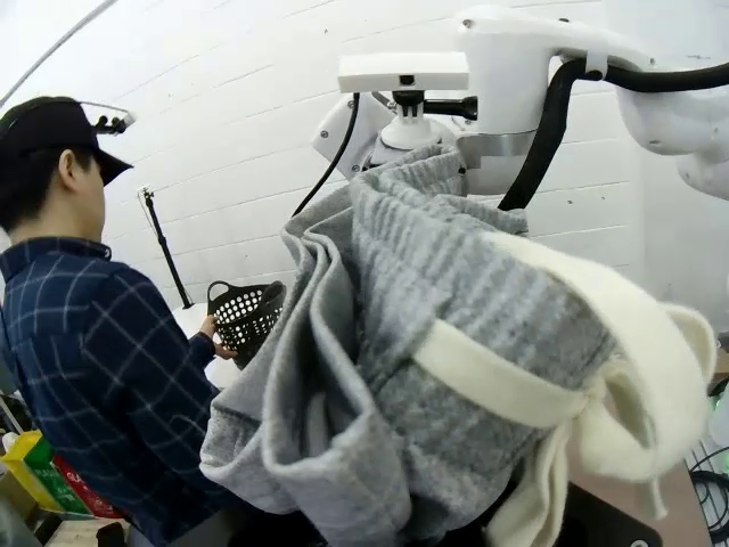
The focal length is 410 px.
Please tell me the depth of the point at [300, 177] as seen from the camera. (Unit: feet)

Approximately 5.5 feet.

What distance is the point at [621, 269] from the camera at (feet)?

Approximately 4.9 feet.

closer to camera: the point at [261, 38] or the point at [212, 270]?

The point at [261, 38].

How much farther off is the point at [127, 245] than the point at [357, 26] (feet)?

Approximately 2.0 feet.

